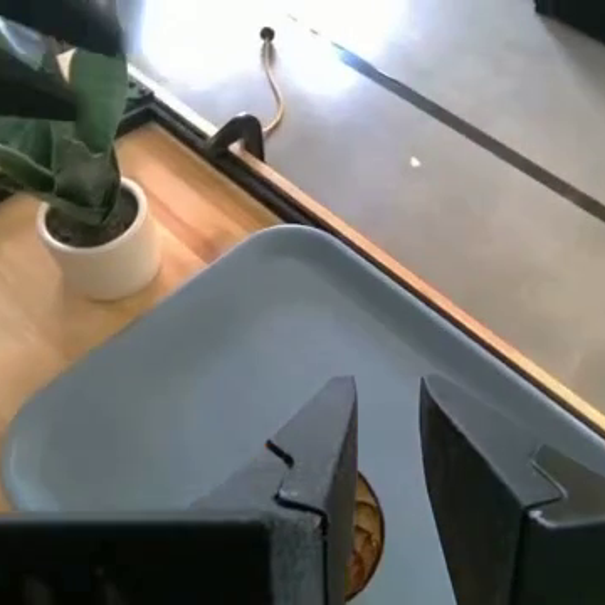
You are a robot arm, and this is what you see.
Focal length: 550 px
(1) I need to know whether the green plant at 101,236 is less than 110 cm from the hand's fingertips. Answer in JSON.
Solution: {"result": true}
